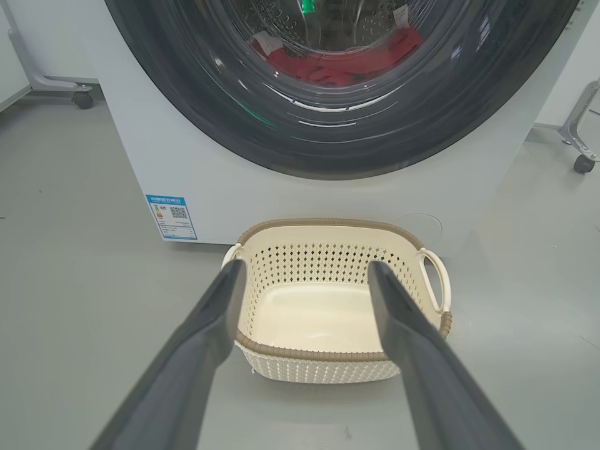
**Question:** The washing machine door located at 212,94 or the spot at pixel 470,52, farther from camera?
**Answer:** the washing machine door located at 212,94

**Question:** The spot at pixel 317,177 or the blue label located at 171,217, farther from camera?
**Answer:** the blue label located at 171,217

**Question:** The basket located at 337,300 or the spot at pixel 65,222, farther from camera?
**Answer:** the spot at pixel 65,222

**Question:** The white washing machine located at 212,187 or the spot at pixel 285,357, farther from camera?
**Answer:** the white washing machine located at 212,187

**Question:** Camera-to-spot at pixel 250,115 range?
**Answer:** 37.5 centimetres

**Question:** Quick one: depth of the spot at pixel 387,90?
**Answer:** 37.8 centimetres

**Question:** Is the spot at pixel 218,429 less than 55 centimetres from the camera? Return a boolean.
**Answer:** true

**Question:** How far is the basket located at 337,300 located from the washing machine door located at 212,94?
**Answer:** 36.6 centimetres

